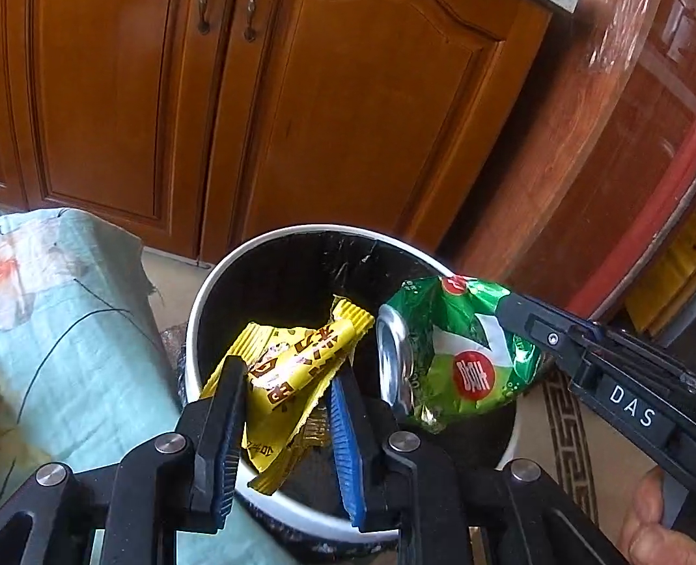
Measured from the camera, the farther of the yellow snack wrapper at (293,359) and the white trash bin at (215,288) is the white trash bin.
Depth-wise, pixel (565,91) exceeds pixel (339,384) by 43.7 cm.
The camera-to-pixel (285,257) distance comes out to 27.3 cm.
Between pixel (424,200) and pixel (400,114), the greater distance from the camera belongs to pixel (424,200).
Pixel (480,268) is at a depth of 75.8 cm.
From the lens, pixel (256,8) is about 46.8 cm away.
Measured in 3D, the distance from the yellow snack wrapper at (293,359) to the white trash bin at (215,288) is 11.6 cm.
